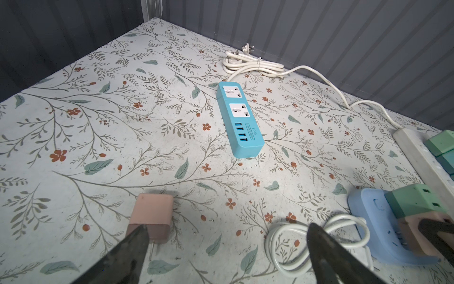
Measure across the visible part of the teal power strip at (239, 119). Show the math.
Actual size ≈ 15.9 cm
Opposite edges: (228, 81), (251, 157)
Size in the image = √((251 - 228)² + (157 - 81)²) = 79 px
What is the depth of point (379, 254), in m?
0.22
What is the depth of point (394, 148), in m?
0.40
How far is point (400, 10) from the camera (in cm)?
39.0
